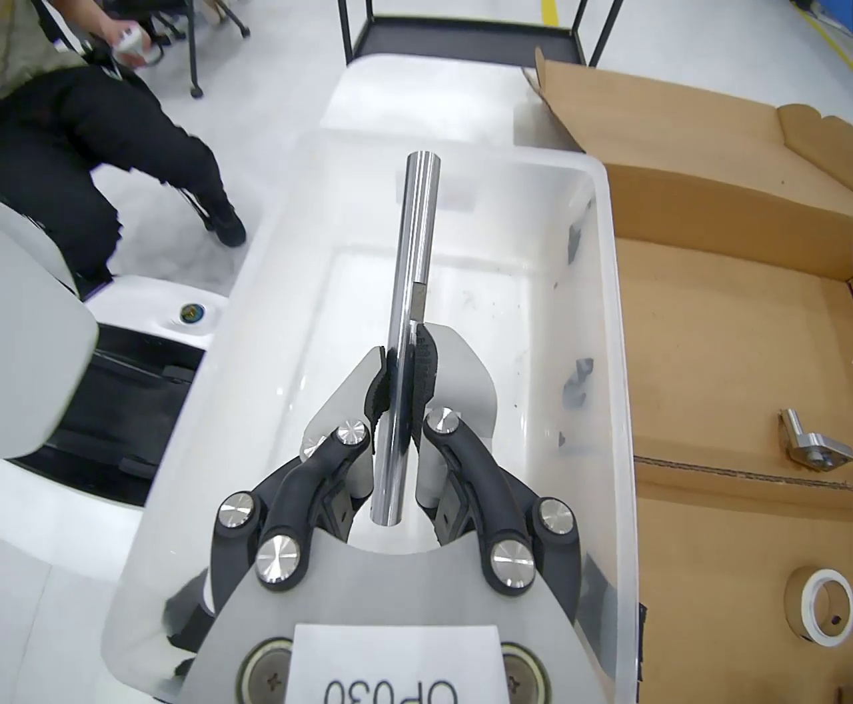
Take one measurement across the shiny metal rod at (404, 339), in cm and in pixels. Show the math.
Real span ~ 14.2 cm
Endpoints: (385, 526), (424, 151)
Span in the image = sqrt((424 - 385)**2 + (526 - 151)**2) = 377 px
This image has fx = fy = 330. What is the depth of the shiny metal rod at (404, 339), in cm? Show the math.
Distance from the camera = focal length * real span / span in the image = 330 * 14.2 / 377 = 12.4 cm
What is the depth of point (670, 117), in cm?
33.2
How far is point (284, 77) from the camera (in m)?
1.54
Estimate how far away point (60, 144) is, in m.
0.61
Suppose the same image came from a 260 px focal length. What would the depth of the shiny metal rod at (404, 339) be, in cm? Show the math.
Distance from the camera = focal length * real span / span in the image = 260 * 14.2 / 377 = 9.8 cm
